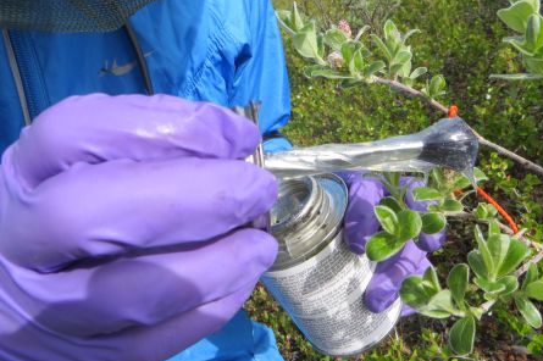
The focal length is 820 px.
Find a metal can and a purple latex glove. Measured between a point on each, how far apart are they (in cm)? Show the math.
Metal can: at (322, 270), depth: about 50.1 cm
Purple latex glove: at (371, 226), depth: about 53.5 cm
Gap across the image: about 4.0 cm
Depth gap = 53.5 - 50.1 = 3.4 cm
Total distance = sqrt(gap across the image^2 + depth gap^2) = sqrt(4.0^2 + 3.4^2) = 5.2 cm
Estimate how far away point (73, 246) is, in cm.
41.9
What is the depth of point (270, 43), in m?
0.701
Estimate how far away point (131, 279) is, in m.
0.432
